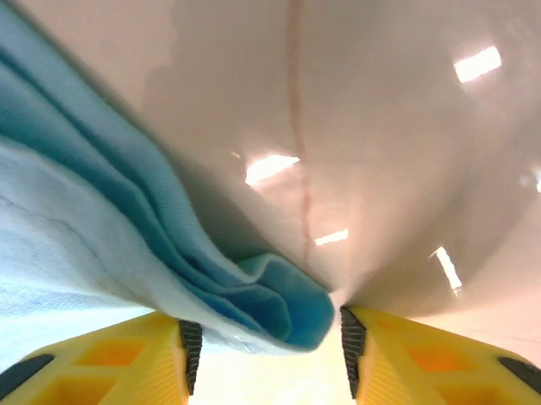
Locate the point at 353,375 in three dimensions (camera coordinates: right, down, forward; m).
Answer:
(0.023, 0.046, 0.088)

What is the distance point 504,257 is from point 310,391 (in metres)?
0.101

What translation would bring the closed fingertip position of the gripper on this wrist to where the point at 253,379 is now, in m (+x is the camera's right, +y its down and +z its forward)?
(-0.007, 0.036, 0.035)

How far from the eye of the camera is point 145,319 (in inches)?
3.13

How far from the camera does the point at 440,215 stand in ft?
0.200

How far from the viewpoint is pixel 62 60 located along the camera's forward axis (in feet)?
0.147

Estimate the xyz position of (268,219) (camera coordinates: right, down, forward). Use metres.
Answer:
(0.000, 0.003, 0.066)

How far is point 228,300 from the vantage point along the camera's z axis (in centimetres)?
7.2

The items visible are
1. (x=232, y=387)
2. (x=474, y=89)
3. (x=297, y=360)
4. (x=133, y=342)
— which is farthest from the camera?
(x=232, y=387)

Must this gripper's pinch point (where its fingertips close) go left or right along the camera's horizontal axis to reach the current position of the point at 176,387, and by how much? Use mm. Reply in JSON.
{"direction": "left", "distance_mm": 23}

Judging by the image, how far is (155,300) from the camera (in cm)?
6.7

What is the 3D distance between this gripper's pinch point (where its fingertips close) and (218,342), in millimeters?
20

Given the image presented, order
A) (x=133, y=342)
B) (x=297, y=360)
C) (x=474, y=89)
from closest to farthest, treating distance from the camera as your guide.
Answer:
(x=474, y=89) < (x=133, y=342) < (x=297, y=360)

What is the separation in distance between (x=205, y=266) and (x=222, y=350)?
0.178 ft

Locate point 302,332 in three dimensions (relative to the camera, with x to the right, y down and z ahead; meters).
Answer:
(0.008, 0.032, 0.082)

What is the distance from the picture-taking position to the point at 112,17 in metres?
0.042

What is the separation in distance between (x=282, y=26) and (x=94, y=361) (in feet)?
0.228

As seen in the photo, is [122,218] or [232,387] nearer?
[122,218]

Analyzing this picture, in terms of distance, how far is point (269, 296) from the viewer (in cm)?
7.5

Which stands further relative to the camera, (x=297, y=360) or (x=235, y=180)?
(x=297, y=360)

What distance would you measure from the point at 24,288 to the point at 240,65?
0.249 feet

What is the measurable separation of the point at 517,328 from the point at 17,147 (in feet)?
0.390

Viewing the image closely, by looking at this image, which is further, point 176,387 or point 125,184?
point 176,387

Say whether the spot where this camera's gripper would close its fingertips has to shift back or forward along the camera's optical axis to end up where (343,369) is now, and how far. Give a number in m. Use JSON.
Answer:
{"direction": "forward", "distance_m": 0.021}

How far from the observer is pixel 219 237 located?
0.071 meters

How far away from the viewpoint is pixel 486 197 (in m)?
0.057
